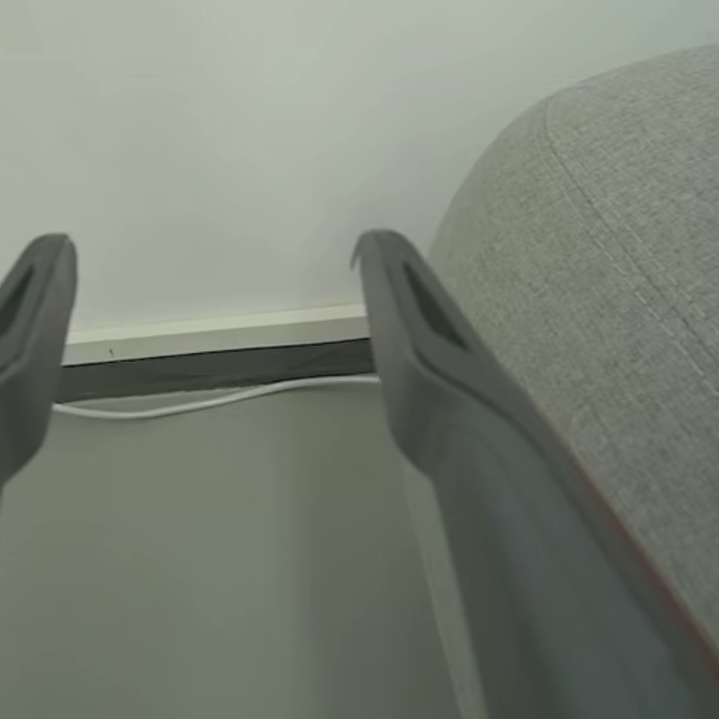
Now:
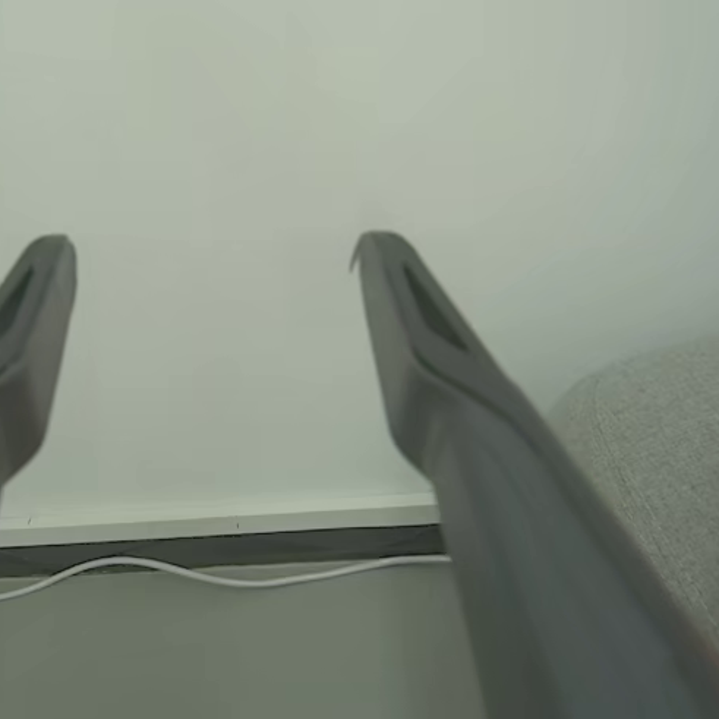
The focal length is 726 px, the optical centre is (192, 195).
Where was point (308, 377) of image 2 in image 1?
[187, 166]
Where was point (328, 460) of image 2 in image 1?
[215, 270]
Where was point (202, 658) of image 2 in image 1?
[66, 497]
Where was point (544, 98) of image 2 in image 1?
out of view
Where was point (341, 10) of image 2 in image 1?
out of view
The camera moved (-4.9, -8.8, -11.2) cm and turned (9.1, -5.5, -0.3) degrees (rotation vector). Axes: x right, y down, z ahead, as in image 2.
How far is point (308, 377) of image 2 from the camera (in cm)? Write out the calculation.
Match in image 1: (187, 166)
Lens distortion: small
Without the rotation = (187, 166) rotated by (-9.1, 5.5, 0.3) degrees = (257, 282)
Disparity in y = 282 - 377 = -95 px
Pixels from centre = 282 - 195 = 87 px
Depth = (focal length · move down - pixels from centre · move ahead) / disparity = (726 · (-8.8) - 87 · (-11.2)) / (-95) = (-6388.8 - (-974.4)) / (-95) = -5414.4 / (-95) = 57.0 cm
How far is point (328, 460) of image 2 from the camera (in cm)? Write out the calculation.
Match in image 1: (215, 270)
Lens distortion: small
Without the rotation = (215, 270) rotated by (-9.1, 5.5, 0.3) degrees = (286, 391)
Disparity in y = 391 - 460 = -69 px
Pixels from centre = 391 - 195 = 196 px
Depth = (focal length · move down - pixels from centre · move ahead) / disparity = (726 · (-8.8) - 196 · (-11.2)) / (-69) = (-6388.8 - (-2195.2)) / (-69) = -4193.6 / (-69) = 60.8 cm
